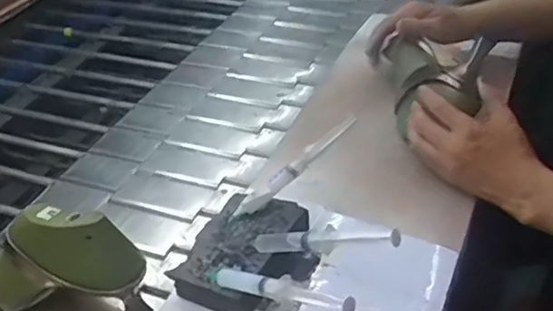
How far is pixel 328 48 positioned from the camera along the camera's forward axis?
1113 millimetres

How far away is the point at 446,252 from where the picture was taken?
613mm

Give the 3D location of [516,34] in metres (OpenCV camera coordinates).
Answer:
(0.346, -0.175, 0.886)

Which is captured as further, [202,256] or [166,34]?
[166,34]

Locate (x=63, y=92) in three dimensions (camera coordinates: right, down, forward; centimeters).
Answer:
(-35.4, -10.4, 106.9)

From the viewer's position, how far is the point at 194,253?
0.60 metres

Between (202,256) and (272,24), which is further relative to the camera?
(272,24)

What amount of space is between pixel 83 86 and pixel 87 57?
9.9 centimetres

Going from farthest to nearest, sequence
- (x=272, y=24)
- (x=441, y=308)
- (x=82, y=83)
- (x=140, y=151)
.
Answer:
(x=272, y=24)
(x=82, y=83)
(x=140, y=151)
(x=441, y=308)

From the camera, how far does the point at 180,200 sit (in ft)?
2.66

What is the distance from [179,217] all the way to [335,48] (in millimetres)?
482

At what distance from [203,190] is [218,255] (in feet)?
0.74

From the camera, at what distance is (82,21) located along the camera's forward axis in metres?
1.31

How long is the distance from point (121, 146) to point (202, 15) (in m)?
0.43

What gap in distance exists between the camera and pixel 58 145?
92.9 centimetres

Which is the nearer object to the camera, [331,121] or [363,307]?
[363,307]

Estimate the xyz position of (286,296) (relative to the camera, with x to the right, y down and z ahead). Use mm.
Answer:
(9, 116, 509)

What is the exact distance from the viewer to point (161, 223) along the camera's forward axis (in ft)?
2.54

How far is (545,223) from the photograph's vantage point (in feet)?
2.05

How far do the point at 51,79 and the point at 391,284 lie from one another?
31.89 inches

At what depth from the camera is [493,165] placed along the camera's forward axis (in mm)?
623

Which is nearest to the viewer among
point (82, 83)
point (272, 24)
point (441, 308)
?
point (441, 308)

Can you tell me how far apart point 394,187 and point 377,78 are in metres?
0.15
